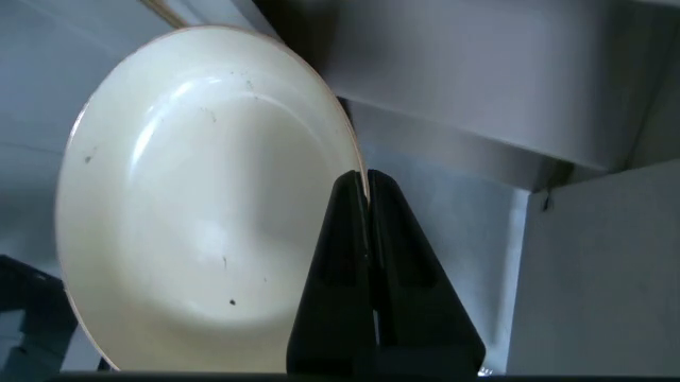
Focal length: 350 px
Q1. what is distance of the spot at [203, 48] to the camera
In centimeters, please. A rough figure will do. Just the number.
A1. 15

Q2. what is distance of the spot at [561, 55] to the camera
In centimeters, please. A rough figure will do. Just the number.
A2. 44

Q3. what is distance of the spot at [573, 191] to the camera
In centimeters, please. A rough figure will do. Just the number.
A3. 52

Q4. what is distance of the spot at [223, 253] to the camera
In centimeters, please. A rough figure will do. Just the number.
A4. 18

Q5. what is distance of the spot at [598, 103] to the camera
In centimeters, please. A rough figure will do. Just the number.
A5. 43

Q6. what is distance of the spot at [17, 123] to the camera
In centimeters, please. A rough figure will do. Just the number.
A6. 55

